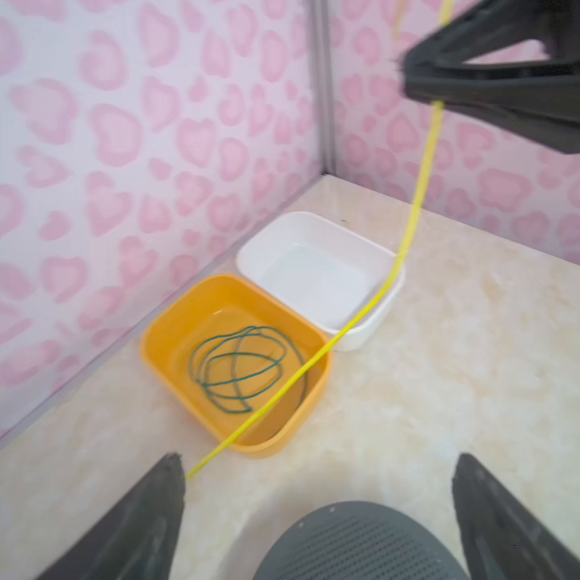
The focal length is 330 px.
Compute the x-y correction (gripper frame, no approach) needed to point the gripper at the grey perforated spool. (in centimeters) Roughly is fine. right 4 cm / down 22 cm
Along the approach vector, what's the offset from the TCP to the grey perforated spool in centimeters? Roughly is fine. 10 cm
